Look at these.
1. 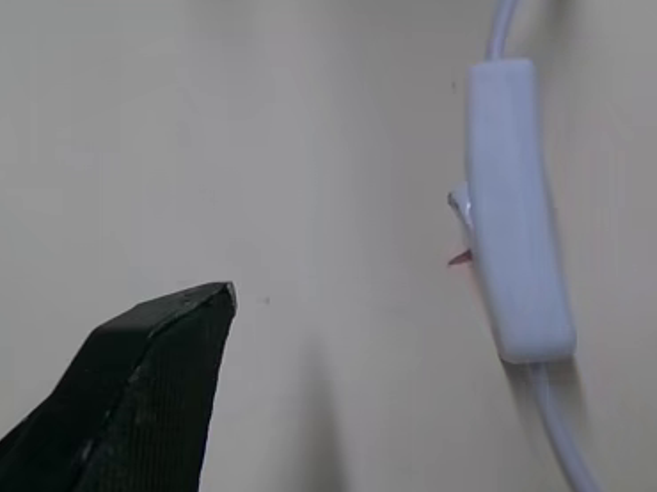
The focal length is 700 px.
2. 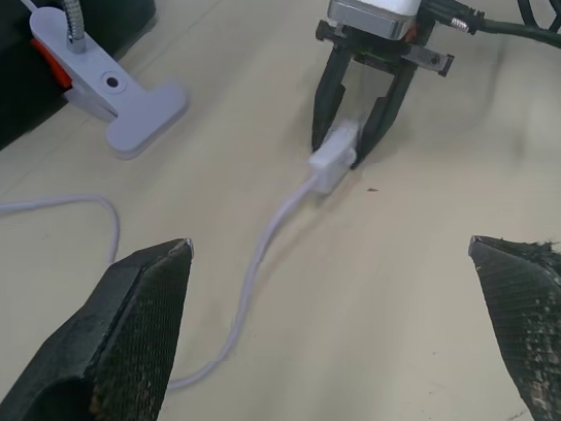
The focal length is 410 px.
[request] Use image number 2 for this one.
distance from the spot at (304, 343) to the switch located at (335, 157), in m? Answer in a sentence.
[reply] The distance of the spot at (304, 343) from the switch located at (335, 157) is about 0.119 metres.
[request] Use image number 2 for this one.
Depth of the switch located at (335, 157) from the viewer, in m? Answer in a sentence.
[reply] The switch located at (335, 157) is at a depth of 0.266 metres.
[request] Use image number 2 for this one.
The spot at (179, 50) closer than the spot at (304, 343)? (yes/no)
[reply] no
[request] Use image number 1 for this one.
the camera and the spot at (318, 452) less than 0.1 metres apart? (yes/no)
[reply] no
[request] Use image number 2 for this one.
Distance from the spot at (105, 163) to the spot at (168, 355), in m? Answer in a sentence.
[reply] The 3D distance between the spot at (168, 355) and the spot at (105, 163) comes to 0.254 metres.
